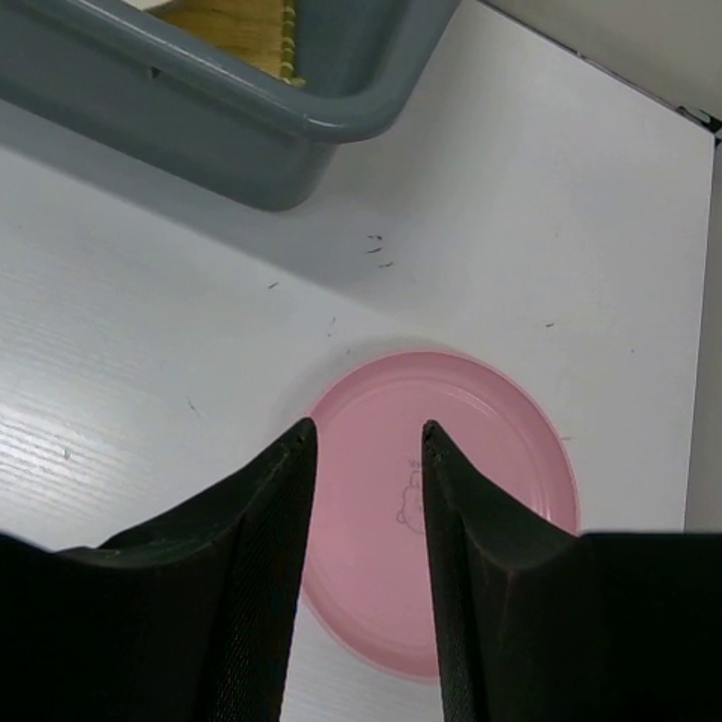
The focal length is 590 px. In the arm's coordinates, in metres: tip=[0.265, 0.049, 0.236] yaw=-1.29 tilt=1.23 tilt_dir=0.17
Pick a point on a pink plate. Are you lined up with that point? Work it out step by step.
Pink plate: at (483, 418)
Going straight down, the gripper lands at: (269, 509)
Offset right in the image ≈ 0.142 m
Offset up in the image ≈ 0.065 m
Image right, in the arm's axes = (cos(yaw), sin(yaw)) = (cos(-1.29), sin(-1.29)) = (0.277, -0.961)
Image up, in the arm's axes = (-sin(yaw), cos(yaw)) = (0.961, 0.277)
Move = offset right × image right + offset up × image up = 0.142 × (0.277, -0.961) + 0.065 × (0.961, 0.277) = (0.102, -0.118) m
New position = tip + move = (0.265, 0.049) + (0.102, -0.118) = (0.367, -0.069) m
Length of the move = √(0.102² + (-0.118)²) = 0.156 m
Lined up (within 0.02 m)? 0.156 ≥ 0.02, so no
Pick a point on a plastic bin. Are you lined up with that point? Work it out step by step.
Plastic bin: at (199, 106)
Going straight down, the gripper lands at: (269, 509)
Offset right in the image ≈ -0.063 m
Offset up in the image ≈ 0.191 m
Image right, in the arm's axes = (cos(yaw), sin(yaw)) = (cos(-1.29), sin(-1.29)) = (0.277, -0.961)
Image up, in the arm's axes = (-sin(yaw), cos(yaw)) = (0.961, 0.277)
Move = offset right × image right + offset up × image up = -0.063 × (0.277, -0.961) + 0.191 × (0.961, 0.277) = (0.166, 0.113) m
New position = tip + move = (0.265, 0.049) + (0.166, 0.113) = (0.431, 0.162) m
Length of the move = √(0.166² + 0.113²) = 0.201 m
Lined up (within 0.02 m)? 0.201 ≥ 0.02, so no
